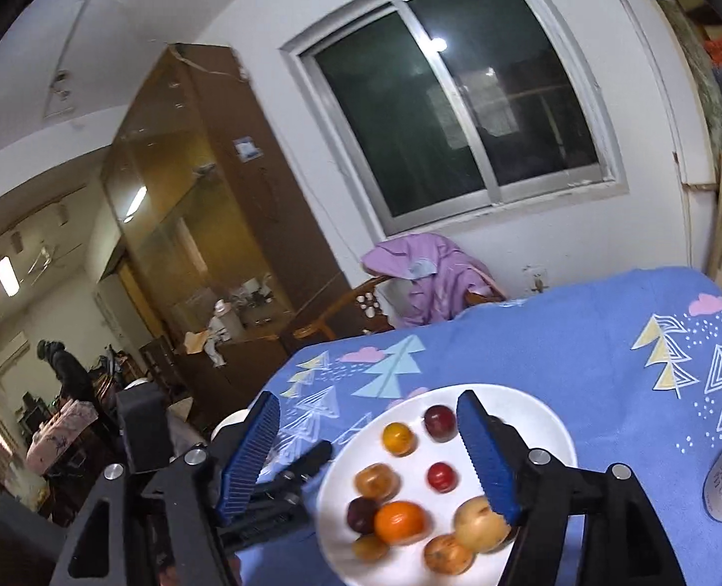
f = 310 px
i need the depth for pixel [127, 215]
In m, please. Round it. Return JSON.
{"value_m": 1.5}
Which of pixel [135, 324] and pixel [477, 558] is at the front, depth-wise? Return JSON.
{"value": "pixel [477, 558]"}
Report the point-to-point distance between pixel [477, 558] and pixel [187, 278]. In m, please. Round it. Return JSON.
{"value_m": 1.8}
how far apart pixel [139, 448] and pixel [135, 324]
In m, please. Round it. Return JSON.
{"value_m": 4.8}
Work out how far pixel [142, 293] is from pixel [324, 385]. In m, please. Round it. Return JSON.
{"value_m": 4.0}
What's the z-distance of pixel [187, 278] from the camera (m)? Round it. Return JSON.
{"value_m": 1.5}
